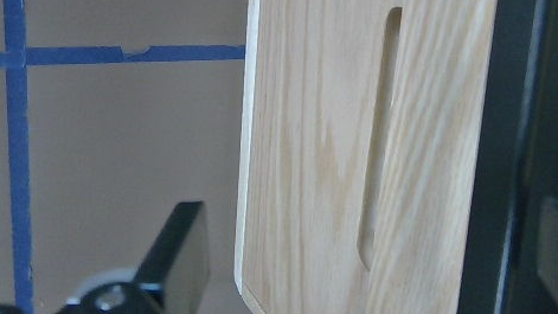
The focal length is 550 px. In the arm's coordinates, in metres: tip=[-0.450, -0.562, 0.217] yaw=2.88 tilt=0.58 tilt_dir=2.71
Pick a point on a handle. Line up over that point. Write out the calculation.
Handle: at (513, 152)
Going straight down, the gripper lands at: (161, 55)
Offset right in the image ≈ 0.017 m
Offset up in the image ≈ 0.027 m (measured in the arm's xy plane; from this camera angle, the point appears below the landing spot)
Image right, in the arm's axes = (cos(yaw), sin(yaw)) = (cos(2.88), sin(2.88)) = (-0.966, 0.259)
Image up, in the arm's axes = (-sin(yaw), cos(yaw)) = (-0.259, -0.966)
Move = offset right * image right + offset up * image up = 0.017 * (-0.966, 0.259) + 0.027 * (-0.259, -0.966) = (-0.023, -0.022) m
New position = tip + move = (-0.450, -0.562) + (-0.023, -0.022) = (-0.473, -0.584) m
Distance to move = sqrt((-0.023)^2 + (-0.022)^2) = 0.032 m
Lined up to begin with (within 0.02 m)? 0.032 >= 0.02, so no
